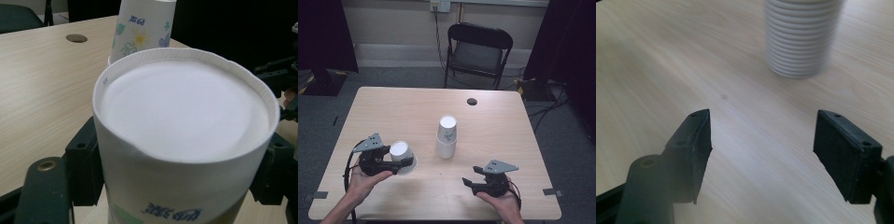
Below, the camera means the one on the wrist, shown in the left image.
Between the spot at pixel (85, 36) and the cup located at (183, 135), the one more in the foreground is the cup located at (183, 135).
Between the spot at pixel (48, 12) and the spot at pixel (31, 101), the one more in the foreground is the spot at pixel (31, 101).
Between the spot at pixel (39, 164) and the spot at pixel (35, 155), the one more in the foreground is the spot at pixel (39, 164).
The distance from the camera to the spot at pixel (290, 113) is 0.242 m.
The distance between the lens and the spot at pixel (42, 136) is 0.262 m.
